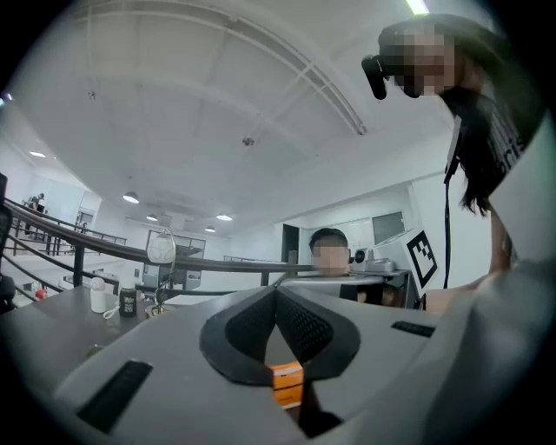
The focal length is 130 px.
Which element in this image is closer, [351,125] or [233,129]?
[351,125]

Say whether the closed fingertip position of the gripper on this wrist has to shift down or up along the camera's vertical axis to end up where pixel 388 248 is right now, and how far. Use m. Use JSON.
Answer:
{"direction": "up", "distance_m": 0.025}

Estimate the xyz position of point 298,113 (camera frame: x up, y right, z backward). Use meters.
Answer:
(1.985, 0.402, -1.967)

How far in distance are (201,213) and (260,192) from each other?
3.09 m

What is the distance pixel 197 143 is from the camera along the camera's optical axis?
257.4 centimetres

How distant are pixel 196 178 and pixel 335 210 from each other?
4.52 metres

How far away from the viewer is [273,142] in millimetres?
2633

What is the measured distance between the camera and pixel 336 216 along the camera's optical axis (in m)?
3.97

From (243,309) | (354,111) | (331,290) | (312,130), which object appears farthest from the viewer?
(312,130)

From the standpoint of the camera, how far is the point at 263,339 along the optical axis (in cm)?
8.1

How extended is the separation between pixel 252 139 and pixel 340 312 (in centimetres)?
232.3

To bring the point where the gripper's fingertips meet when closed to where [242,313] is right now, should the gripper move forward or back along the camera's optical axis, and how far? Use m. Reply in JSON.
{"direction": "back", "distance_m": 0.043}

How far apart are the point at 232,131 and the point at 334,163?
88.58 inches

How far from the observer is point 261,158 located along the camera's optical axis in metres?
3.09

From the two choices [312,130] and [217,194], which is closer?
[312,130]

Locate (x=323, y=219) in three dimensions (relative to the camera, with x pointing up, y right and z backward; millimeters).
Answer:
(97, 1612, -4320)

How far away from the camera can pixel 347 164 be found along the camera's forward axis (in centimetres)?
221.9

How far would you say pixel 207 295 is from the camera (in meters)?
0.77

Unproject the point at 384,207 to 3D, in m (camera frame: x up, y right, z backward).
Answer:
(0.410, 2.947, -2.976)

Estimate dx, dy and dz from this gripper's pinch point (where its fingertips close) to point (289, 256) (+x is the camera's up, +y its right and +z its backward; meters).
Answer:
(-0.764, 0.309, -2.920)

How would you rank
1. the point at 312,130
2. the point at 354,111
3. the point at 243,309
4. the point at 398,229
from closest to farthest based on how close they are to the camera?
the point at 243,309
the point at 354,111
the point at 312,130
the point at 398,229

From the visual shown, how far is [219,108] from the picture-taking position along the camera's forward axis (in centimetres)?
187.7

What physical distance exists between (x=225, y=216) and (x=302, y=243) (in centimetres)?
292.2

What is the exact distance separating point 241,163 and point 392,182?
3.30 m

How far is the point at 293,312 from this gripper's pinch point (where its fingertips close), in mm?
31

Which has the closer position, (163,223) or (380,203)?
(380,203)

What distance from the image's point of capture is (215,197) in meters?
4.57
